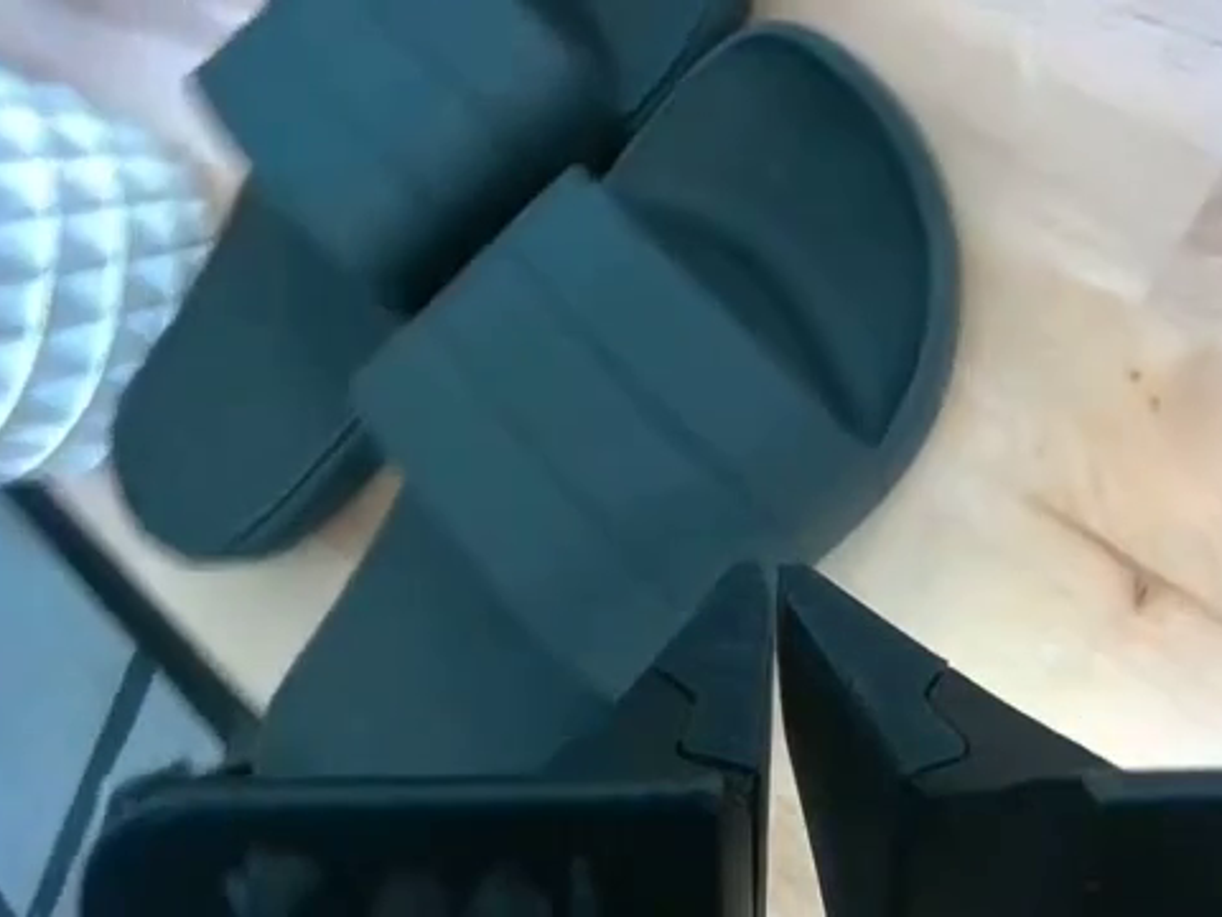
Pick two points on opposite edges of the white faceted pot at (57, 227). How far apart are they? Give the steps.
Actual span ≈ 11.9 cm
Edge pixels: (54, 85), (54, 472)
Apparent span = 472 − 85 = 387 px
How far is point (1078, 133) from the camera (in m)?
0.175
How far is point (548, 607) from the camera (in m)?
0.155
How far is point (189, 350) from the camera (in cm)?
25.1
